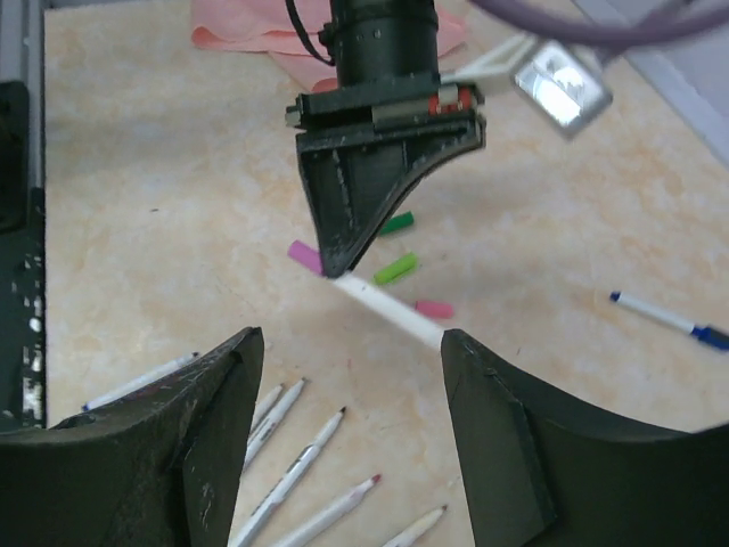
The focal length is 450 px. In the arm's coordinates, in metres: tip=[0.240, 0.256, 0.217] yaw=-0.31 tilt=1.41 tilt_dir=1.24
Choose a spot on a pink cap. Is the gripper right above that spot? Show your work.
Pink cap: at (304, 254)
Spot straight below the gripper: (324, 446)
Gap right in the image ~ -0.022 m
Gap up in the image ~ 0.103 m
Image right, in the arm's axes = (cos(yaw), sin(yaw)) = (cos(-0.31), sin(-0.31)) = (0.952, -0.305)
Image up, in the arm's axes = (-sin(yaw), cos(yaw)) = (0.305, 0.952)
Move = gap right * image right + gap up * image up = -0.022 * (0.952, -0.305) + 0.103 * (0.305, 0.952) = (0.010, 0.105) m
New position = tip + move = (0.240, 0.256) + (0.010, 0.105) = (0.250, 0.361) m
Distance to move = sqrt(0.010**2 + 0.105**2) = 0.105 m
Lined up (within 0.02 m)? 0.105 >= 0.02, so no
